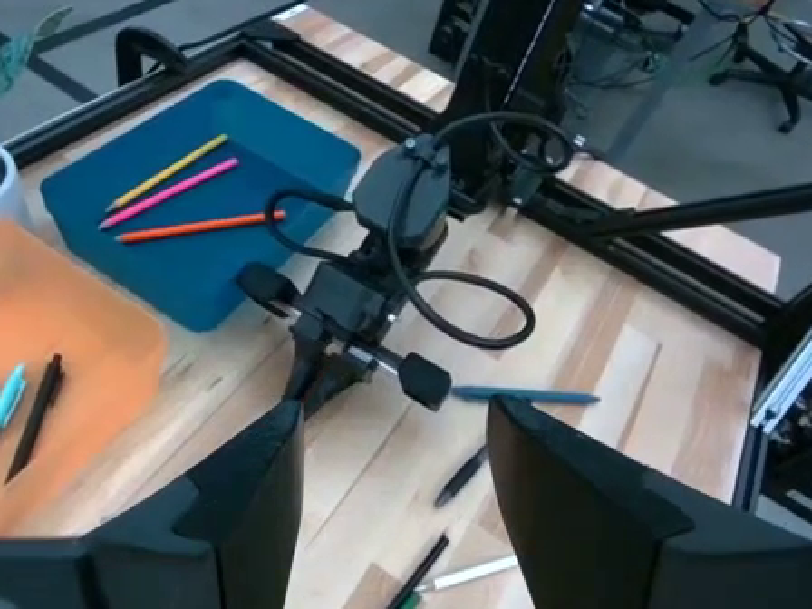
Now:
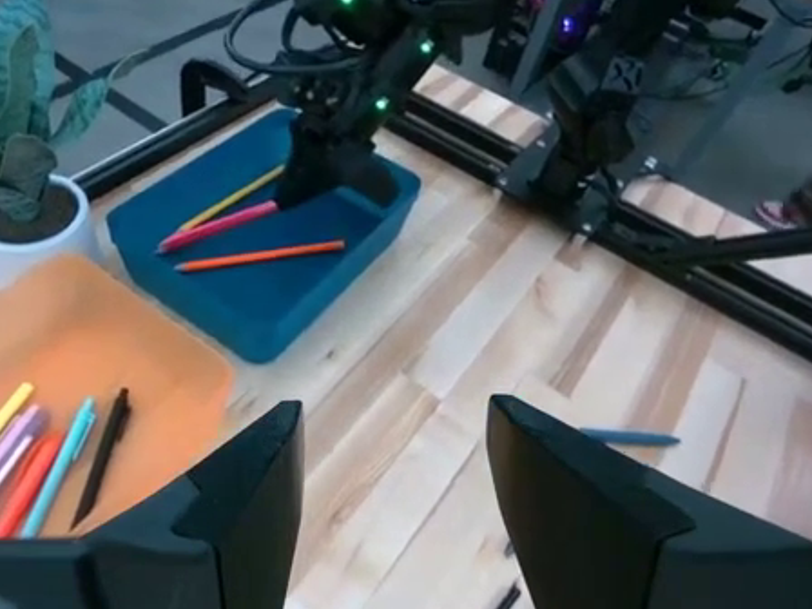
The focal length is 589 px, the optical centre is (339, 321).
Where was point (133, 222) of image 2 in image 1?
[67, 190]
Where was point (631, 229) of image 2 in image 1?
[559, 202]
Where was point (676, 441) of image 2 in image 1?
[597, 399]
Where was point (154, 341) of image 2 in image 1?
[88, 307]
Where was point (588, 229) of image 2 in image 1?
[518, 202]
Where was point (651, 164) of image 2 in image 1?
[579, 141]
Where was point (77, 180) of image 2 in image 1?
[5, 146]
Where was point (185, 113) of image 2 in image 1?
[121, 83]
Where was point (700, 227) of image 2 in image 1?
[622, 201]
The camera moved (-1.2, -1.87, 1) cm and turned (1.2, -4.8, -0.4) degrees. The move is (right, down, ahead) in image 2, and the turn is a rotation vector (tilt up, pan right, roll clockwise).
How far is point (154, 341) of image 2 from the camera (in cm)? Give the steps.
Match in image 1: (88, 307)
Lens distortion: small
Without the rotation = (88, 307) rotated by (-1.2, 4.8, 0.4) degrees = (145, 318)
Parallax in y = 318 - 341 = -23 px
Pixels from centre = 318 - 321 = -3 px
Depth = (focal length * move down - pixels from centre * move ahead) / parallax = (589 * (-1.87) - (-3) * 1) / (-23) = (-1101.43 - (-3)) / (-23) = -1098.43 / (-23) = 47.8 cm
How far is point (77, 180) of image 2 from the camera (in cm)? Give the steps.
Match in image 1: (5, 146)
Lens distortion: small
Without the rotation = (5, 146) rotated by (-1.2, 4.8, 0.4) degrees = (70, 164)
Parallax in y = 164 - 180 = -16 px
Pixels from centre = 164 - 321 = -157 px
Depth = (focal length * move down - pixels from centre * move ahead) / parallax = (589 * (-1.87) - (-157) * 1) / (-16) = (-1101.43 - (-157)) / (-16) = -944.43 / (-16) = 59.0 cm
